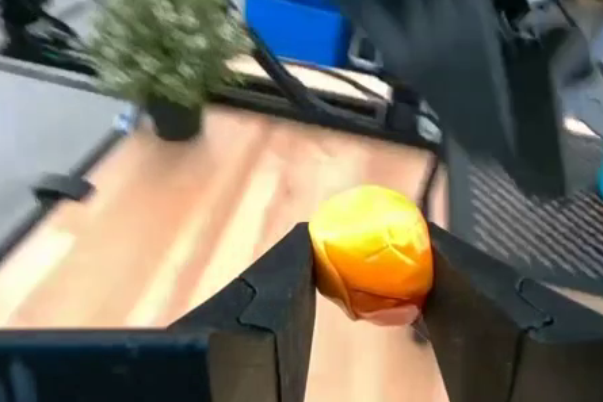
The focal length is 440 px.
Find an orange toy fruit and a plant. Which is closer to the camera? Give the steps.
Orange toy fruit: at (367, 225), depth ≈ 8.8 cm
Plant: at (165, 41), depth ≈ 46.4 cm
Comparison: 8.8 < 46.4
Closer to the camera: orange toy fruit
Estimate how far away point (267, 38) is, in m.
2.337
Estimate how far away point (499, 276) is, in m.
0.074
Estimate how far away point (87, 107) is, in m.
2.035
